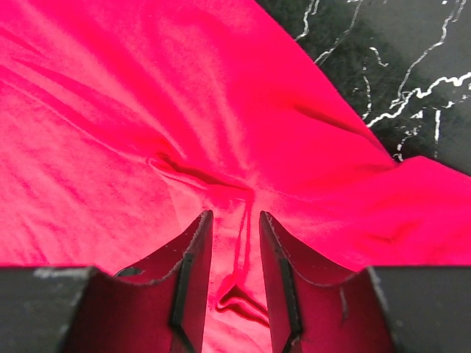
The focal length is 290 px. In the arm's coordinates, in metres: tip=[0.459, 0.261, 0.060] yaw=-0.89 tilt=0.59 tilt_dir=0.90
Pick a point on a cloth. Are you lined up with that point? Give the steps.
Cloth: pixel (152, 113)
Where the gripper would land: (244, 191)
Offset right in the image ≈ -0.058 m
Offset up in the image ≈ 0.049 m
Image right, in the arm's axes = (cos(yaw), sin(yaw)) = (cos(-0.89), sin(-0.89)) = (0.629, -0.777)
Image up, in the arm's axes = (-sin(yaw), cos(yaw)) = (0.777, 0.629)
Move = offset right · image right + offset up · image up = -0.058 · (0.629, -0.777) + 0.049 · (0.777, 0.629) = (0.002, 0.076) m
Goal = tip + move = (0.459, 0.261) + (0.002, 0.076) = (0.461, 0.337) m
Length of the move = √(0.002² + 0.076²) = 0.076 m
Lined up (within 0.02 m)? 0.076 ≥ 0.02, so no
